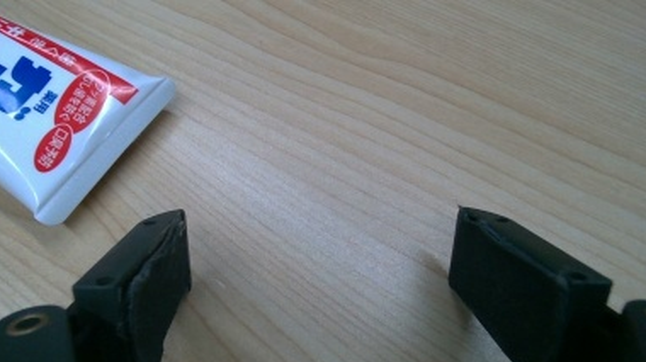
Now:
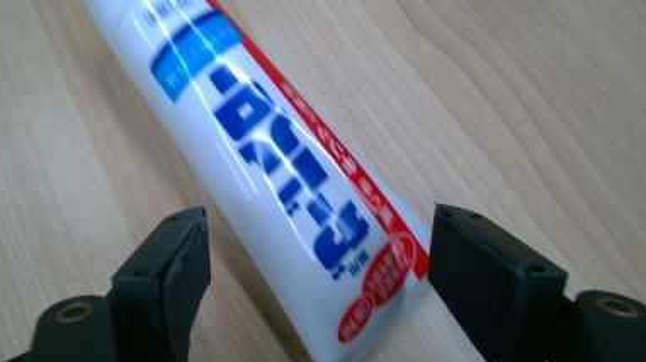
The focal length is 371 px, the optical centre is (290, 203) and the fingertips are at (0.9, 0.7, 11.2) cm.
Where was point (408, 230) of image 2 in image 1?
[98, 66]
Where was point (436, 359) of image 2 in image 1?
[184, 177]
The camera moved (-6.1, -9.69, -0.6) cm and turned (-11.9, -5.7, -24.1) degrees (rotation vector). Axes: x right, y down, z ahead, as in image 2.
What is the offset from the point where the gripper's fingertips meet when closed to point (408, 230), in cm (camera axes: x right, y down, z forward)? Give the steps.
Match in image 1: (98, 66)
Lens distortion: small
Corrected for the turn = (98, 66) rotated by (11.9, 5.7, 24.1) degrees = (215, -89)
Shift in y = -89 - 230 = -319 px
Pixels from centre = -89 - 203 = -292 px
Depth = (focal length * move down - pixels from centre * move ahead) / shift = (371 * (-9.69) - (-292) * (-0.6)) / (-319) = (-3594.99 - 175.2) / (-319) = -3770.19 / (-319) = 11.8 cm
Right of the camera = (x - centre x) * depth / focal length = (408 - 290) * 11.8 / 371 = 3.8 cm
Down from the camera = (y - centre y) * depth / focal length = (230 - 203) * 11.8 / 371 = 0.9 cm
Offset = (right, down, depth) - fingertips = (3.8, 0.9, 11.8) - (0.9, 0.7, 11.2) = (2.9, 0.2, 0.6) cm
Between the fingers? maybe
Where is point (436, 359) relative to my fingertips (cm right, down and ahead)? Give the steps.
Match in image 1: (184, 177)
Lens distortion: small
Corrected for the turn = (184, 177) rotated by (11.9, 5.7, 24.1) degrees = (254, 66)
Shift in y = 66 - 359 = -293 px
Pixels from centre = 66 - 203 = -137 px
Depth = (focal length * move down - pixels from centre * move ahead) / shift = (371 * (-9.69) - (-137) * (-0.6)) / (-293) = (-3594.99 - 82.2) / (-293) = -3677.19 / (-293) = 12.6 cm
Right of the camera = (x - centre x) * depth / focal length = (436 - 290) * 12.6 / 371 = 5.0 cm
Down from the camera = (y - centre y) * depth / focal length = (359 - 203) * 12.6 / 371 = 5.3 cm
Offset = (right, down, depth) - fingertips = (5.0, 5.3, 12.6) - (0.9, 0.7, 11.2) = (4.1, 4.6, 1.4) cm
Between the fingers? no
